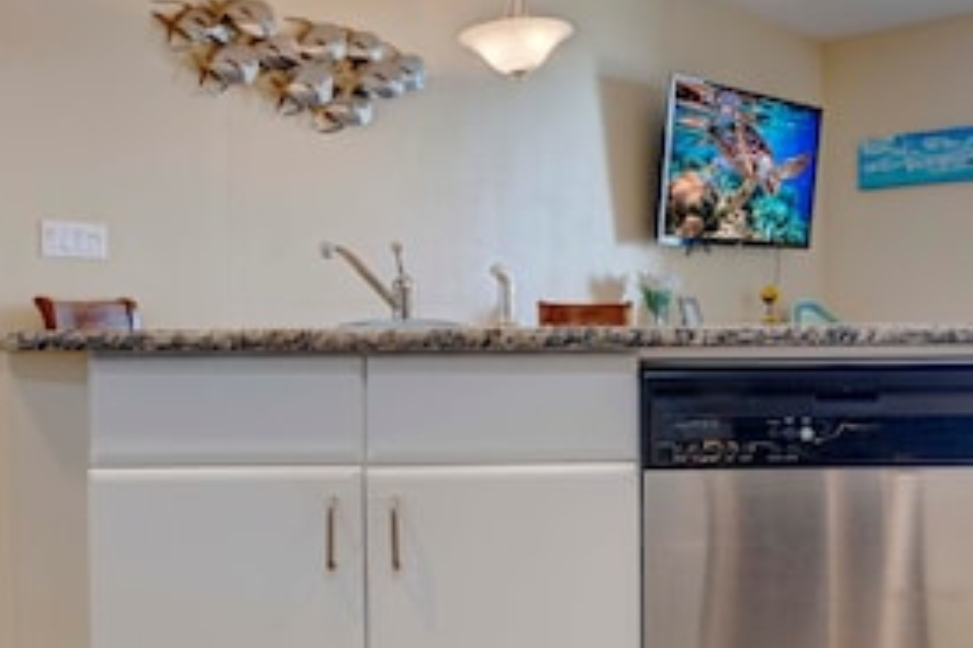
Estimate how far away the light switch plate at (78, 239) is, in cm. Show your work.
Opposite edges: (38, 238), (108, 242)
True size ≈ 22.4 cm
Size in the image = √((108 − 38)² + (242 − 238)²) = 70 px
Focal length ≈ 1040 px
Depth = focal length × true size / size in the image = 1040 × 22.4 / 70 = 332.8 cm
